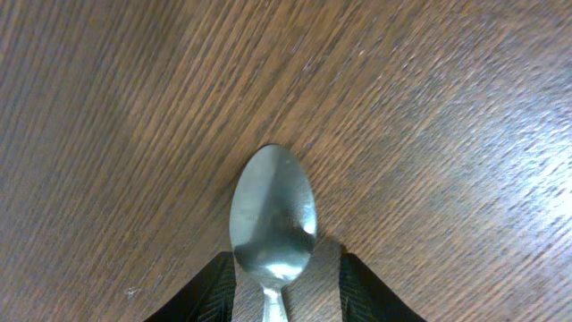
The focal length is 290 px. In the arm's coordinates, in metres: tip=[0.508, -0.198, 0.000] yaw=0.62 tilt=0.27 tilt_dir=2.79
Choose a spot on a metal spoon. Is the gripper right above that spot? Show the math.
Metal spoon: pixel (273, 208)
Going straight down, the gripper lands at: (282, 265)
Gap right in the picture ≈ -0.003 m
Gap up in the picture ≈ 0.020 m
Picture right, in the arm's axes = (cos(yaw), sin(yaw)) = (cos(0.62), sin(0.62)) = (0.814, 0.581)
Picture up, in the arm's axes = (-sin(yaw), cos(yaw)) = (-0.581, 0.814)
Move = gap right × picture right + gap up × picture up = -0.003 × (0.814, 0.581) + 0.020 × (-0.581, 0.814) = (-0.014, 0.015) m
Target = tip + move = (0.508, -0.198) + (-0.014, 0.015) = (0.494, -0.183) m
Length of the move = √((-0.014)² + 0.015²) = 0.021 m
Lined up (within 0.02 m)? 0.021 ≥ 0.02, so no
